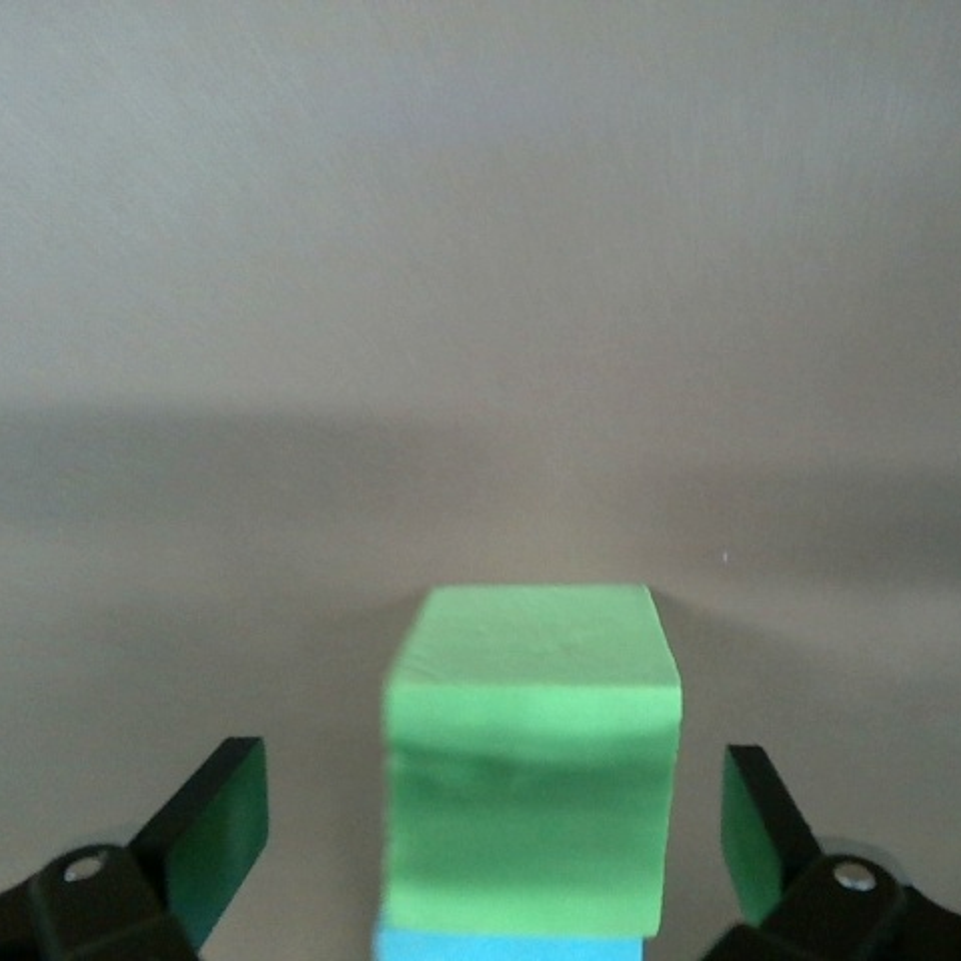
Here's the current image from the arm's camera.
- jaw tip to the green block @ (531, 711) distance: 2.7cm
